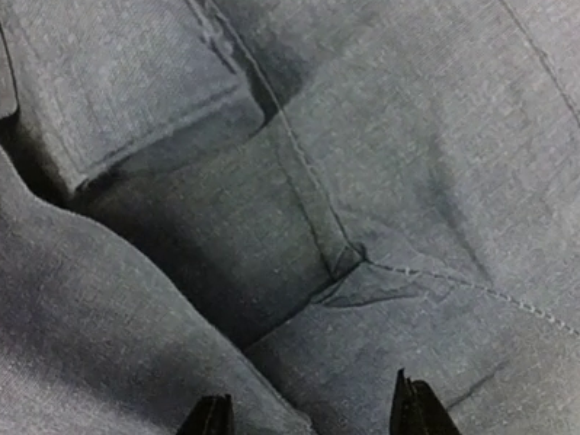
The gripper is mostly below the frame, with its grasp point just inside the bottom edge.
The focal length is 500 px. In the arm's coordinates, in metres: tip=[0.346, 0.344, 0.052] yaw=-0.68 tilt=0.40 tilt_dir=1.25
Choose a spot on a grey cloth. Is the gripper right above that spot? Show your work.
Grey cloth: at (489, 195)
Going straight down, the gripper lands at: (314, 361)
Gap right in the image ≈ 0.040 m
Gap up in the image ≈ 0.043 m
Image right, in the arm's axes = (cos(yaw), sin(yaw)) = (cos(-0.68), sin(-0.68)) = (0.778, -0.629)
Image up, in the arm's axes = (-sin(yaw), cos(yaw)) = (0.629, 0.778)
Move = gap right × image right + gap up × image up = 0.040 × (0.778, -0.629) + 0.043 × (0.629, 0.778) = (0.058, 0.008) m
Target = tip + move = (0.346, 0.344) + (0.058, 0.008) = (0.404, 0.352) m
Distance to move = √(0.058² + 0.008²) = 0.059 m
Lined up (within 0.02 m)? 0.059 ≥ 0.02, so no
